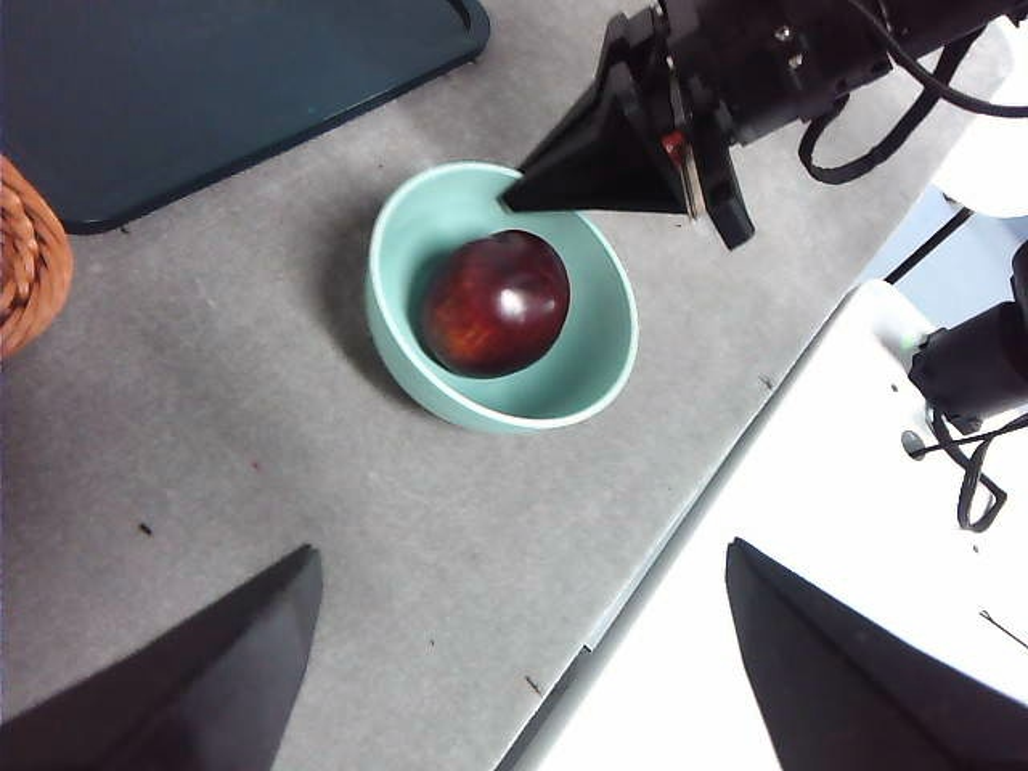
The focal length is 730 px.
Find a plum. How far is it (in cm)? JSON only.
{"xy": [495, 304], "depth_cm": 29.6}
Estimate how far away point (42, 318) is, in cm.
21.6
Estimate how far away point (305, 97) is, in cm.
35.1
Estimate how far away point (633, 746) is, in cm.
30.5
